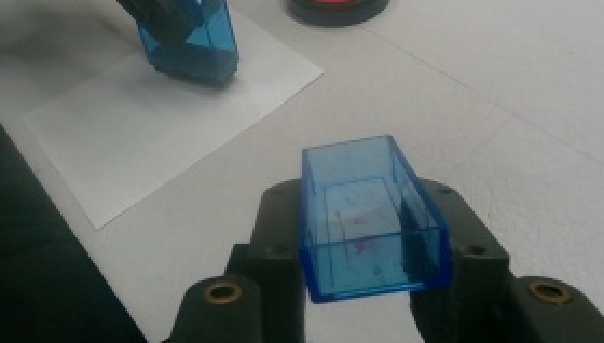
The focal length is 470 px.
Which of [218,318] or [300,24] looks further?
[300,24]

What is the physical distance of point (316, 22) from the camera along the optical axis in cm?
29.7

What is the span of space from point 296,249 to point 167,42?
0.200 metres

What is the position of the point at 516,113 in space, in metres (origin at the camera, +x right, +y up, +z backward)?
(0.110, 0.030, -0.238)

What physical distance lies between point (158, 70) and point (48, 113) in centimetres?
6.9

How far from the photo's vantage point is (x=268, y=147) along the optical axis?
24.3 cm

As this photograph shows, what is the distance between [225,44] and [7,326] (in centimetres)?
16.6

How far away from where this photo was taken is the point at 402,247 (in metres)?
0.076

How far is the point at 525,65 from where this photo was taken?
10.12 inches

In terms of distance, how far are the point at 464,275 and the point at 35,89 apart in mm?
297

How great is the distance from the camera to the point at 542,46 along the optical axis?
0.868ft

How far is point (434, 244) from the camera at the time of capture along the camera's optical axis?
7.5 centimetres

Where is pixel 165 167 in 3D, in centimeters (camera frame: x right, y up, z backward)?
(-7.0, 0.2, -24.3)

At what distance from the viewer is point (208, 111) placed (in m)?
0.263

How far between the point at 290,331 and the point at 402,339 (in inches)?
4.53

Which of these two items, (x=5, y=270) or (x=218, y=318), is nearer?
(x=218, y=318)

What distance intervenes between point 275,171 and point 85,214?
0.095m

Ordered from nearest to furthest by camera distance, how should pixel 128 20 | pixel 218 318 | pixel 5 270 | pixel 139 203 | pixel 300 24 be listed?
pixel 218 318 < pixel 5 270 < pixel 139 203 < pixel 300 24 < pixel 128 20

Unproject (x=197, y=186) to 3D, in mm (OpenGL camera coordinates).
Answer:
(-52, -8, -233)

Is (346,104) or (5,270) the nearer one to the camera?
(5,270)

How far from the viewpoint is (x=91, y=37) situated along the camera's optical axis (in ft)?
1.039

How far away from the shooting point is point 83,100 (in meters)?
0.281

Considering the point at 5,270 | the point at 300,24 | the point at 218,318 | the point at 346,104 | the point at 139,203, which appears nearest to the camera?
the point at 218,318
